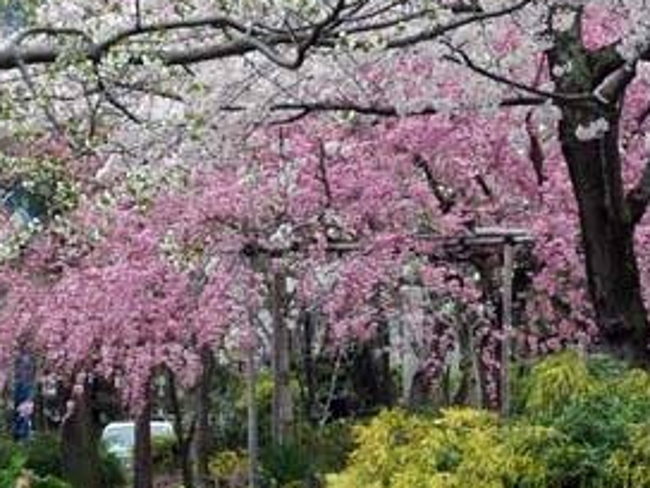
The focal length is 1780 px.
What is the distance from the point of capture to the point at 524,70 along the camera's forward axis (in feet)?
37.0

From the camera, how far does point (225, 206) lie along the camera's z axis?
12861 mm

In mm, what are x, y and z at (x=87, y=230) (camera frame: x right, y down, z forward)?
(-1220, -68, 9062)

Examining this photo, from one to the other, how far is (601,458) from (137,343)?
9204mm

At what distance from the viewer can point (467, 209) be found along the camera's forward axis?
44.0ft

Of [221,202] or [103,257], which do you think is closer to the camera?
[221,202]

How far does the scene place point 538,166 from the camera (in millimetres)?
13371

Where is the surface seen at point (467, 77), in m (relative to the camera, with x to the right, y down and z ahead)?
(0.85, -1.00, 10.79)

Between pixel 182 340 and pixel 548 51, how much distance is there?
5.64 metres

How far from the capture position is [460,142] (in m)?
13.2

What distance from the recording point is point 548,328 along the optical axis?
45.5 ft

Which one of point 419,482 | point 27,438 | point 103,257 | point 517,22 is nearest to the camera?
point 419,482

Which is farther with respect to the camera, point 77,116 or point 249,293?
point 249,293

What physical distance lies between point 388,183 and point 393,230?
0.36 meters

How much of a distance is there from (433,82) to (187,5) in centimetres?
270

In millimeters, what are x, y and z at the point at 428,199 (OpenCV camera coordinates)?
(782, -334, 13594)

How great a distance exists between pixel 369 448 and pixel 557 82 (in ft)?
13.7

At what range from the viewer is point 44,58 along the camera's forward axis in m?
7.13

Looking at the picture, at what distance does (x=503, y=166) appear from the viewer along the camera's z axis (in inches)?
535

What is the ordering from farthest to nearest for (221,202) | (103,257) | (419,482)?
1. (103,257)
2. (221,202)
3. (419,482)

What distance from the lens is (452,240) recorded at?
12.5m

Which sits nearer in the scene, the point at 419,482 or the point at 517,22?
the point at 419,482

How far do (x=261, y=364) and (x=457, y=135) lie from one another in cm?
646
